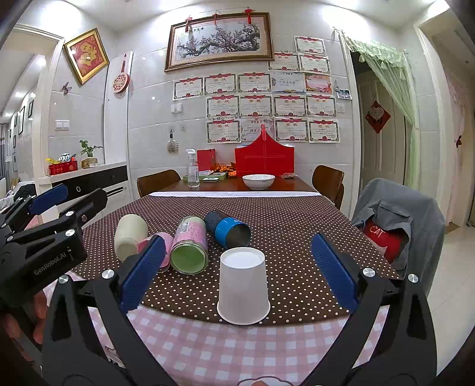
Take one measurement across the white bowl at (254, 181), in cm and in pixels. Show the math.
Actual span ≈ 14.7 cm
Edge pixels: (243, 182), (273, 182)
Span in the image = 273 - 243 = 30 px
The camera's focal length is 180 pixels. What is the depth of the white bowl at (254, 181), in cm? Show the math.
Depth = focal length × actual span / span in the image = 180 × 14.7 / 30 = 88.2 cm
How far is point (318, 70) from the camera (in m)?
1.249
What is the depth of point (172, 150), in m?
1.521
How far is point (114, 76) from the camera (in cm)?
140.1
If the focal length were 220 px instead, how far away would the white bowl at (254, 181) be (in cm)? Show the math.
Depth = focal length × actual span / span in the image = 220 × 14.7 / 30 = 107.8 cm
